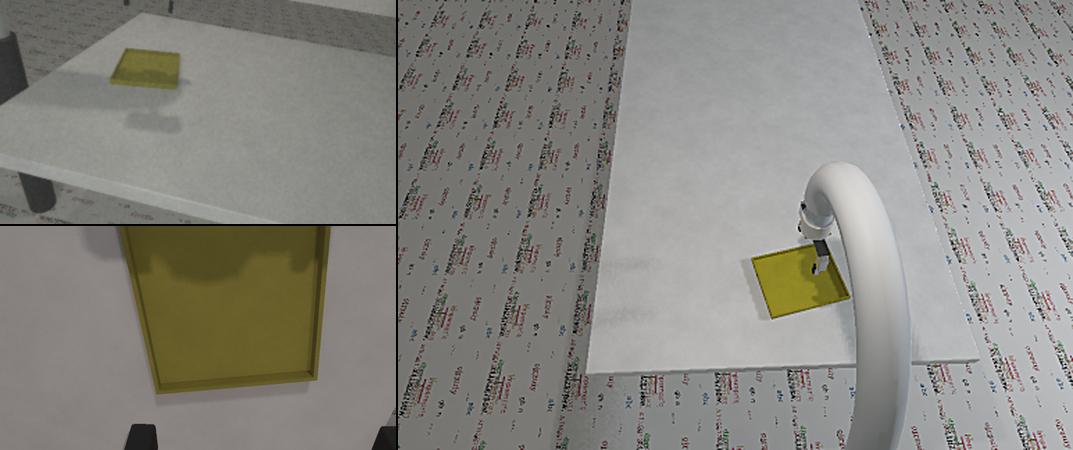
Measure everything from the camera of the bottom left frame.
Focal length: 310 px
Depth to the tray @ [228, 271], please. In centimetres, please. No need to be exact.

23 centimetres

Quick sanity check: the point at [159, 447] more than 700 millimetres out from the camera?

no

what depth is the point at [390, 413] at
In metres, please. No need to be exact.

0.30 metres

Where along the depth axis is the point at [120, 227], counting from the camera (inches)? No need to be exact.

8 inches

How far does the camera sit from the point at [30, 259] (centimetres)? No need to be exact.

23 centimetres

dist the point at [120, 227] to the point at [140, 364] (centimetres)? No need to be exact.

12 centimetres

